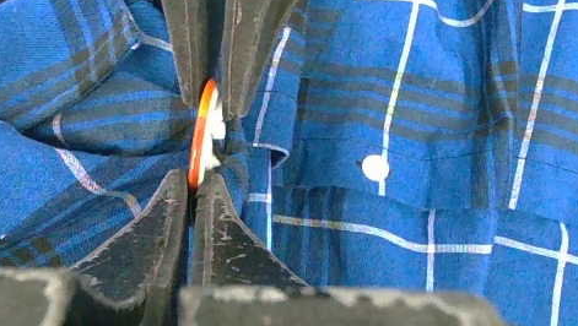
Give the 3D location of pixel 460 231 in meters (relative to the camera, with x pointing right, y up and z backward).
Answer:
(0.073, -0.029, -0.244)

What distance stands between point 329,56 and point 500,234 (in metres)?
0.120

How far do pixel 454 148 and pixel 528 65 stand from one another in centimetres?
5.9

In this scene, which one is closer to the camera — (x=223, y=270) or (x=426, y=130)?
(x=223, y=270)

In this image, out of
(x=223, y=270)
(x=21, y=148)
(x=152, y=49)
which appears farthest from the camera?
(x=152, y=49)

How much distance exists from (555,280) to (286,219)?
129 millimetres

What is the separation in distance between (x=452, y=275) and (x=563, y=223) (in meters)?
0.073

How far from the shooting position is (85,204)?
0.546 ft

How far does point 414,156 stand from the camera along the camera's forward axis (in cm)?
26.7

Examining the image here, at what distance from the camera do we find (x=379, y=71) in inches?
10.58

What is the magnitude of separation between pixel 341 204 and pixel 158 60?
11.3cm

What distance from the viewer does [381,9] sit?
262 millimetres

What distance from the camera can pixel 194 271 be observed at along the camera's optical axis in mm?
84

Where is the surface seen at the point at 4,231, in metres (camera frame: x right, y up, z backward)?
(-0.090, -0.022, -0.160)

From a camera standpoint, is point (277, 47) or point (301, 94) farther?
point (301, 94)

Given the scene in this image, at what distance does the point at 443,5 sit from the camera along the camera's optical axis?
11.05 inches

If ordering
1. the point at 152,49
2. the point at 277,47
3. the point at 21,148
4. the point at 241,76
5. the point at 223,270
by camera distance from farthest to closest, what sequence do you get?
the point at 277,47
the point at 152,49
the point at 21,148
the point at 241,76
the point at 223,270

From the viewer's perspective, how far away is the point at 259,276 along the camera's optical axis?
0.261ft

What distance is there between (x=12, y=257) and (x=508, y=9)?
0.239 meters

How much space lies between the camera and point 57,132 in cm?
17.8

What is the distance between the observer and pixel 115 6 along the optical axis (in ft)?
0.608

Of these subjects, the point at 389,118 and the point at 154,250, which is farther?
the point at 389,118

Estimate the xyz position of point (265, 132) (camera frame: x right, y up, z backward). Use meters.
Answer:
(-0.011, 0.013, -0.228)
